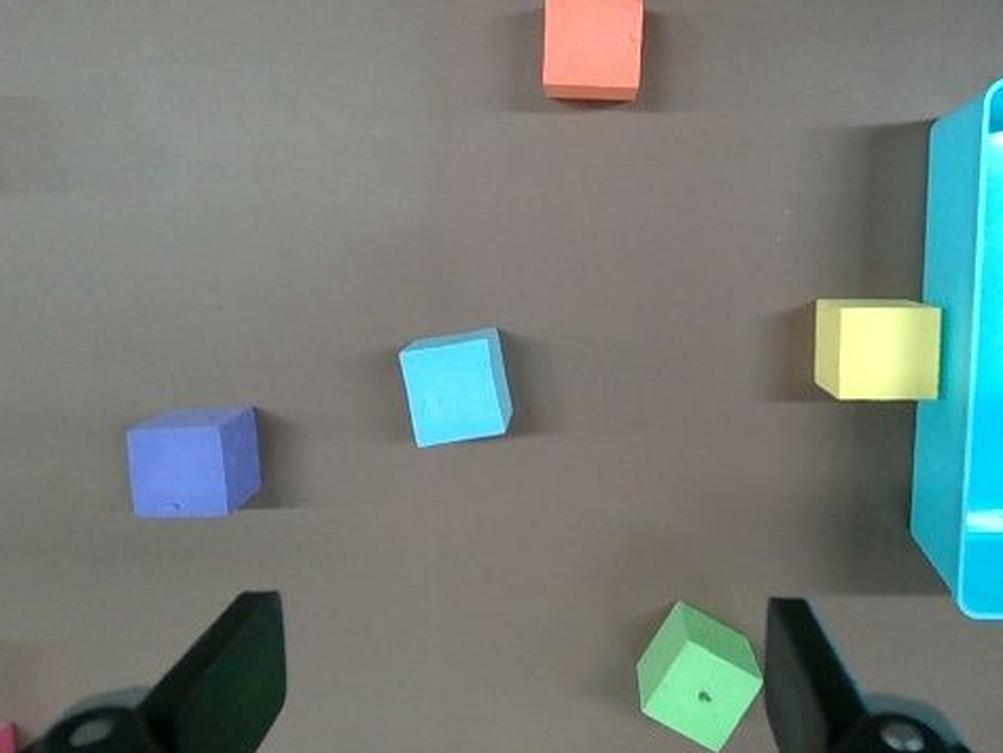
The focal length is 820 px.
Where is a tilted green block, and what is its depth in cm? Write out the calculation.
Location: (700, 675)
Endpoints: (647, 648), (751, 706)
Span in pixels = sqrt((751 - 647)^2 + (706 - 648)^2) = 119 px
Physical span ≈ 8.2 cm
Distance = focal length * physical span / span in pixels = 820 * 8.2 / 119 = 56.5 cm
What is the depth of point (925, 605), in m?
0.60
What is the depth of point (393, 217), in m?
0.57
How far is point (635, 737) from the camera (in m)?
0.61
